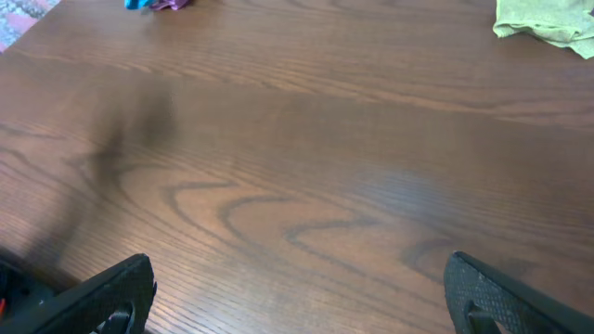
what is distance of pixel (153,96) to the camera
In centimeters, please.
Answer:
about 55.1 centimeters
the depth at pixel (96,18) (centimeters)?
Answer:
about 75.1 centimeters
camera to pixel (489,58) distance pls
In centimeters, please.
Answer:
about 44.4 centimeters
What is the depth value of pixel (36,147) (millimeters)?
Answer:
about 544 millimeters
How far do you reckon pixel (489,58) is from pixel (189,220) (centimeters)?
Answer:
about 49.2 centimeters
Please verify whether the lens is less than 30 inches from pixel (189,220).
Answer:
yes
